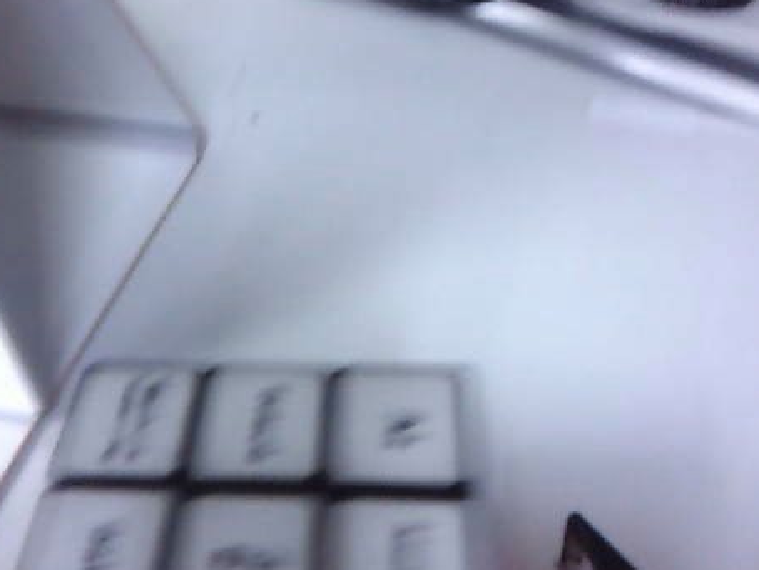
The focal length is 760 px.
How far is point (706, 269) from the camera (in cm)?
18.3
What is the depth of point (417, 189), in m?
0.214
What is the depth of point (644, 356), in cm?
16.9
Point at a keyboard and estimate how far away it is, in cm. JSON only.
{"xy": [238, 497], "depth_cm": 9.7}
